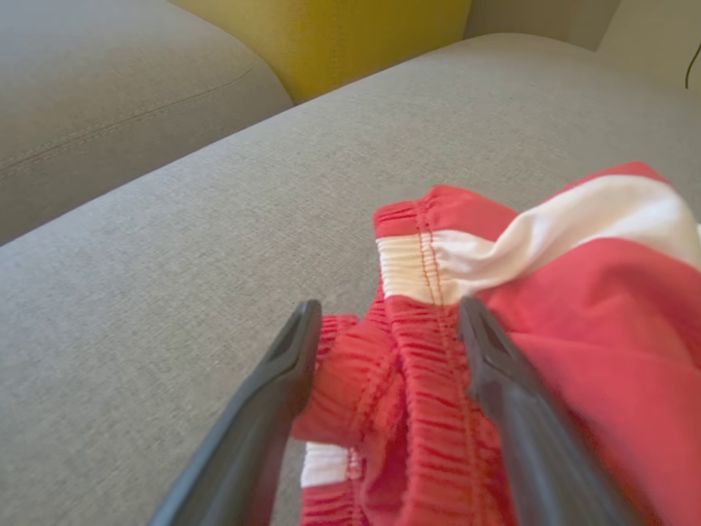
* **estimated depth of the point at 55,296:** 0.146 metres
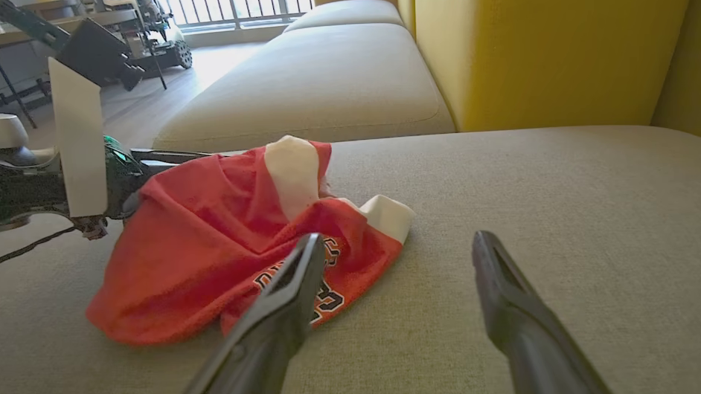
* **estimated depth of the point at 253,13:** 3.919 metres
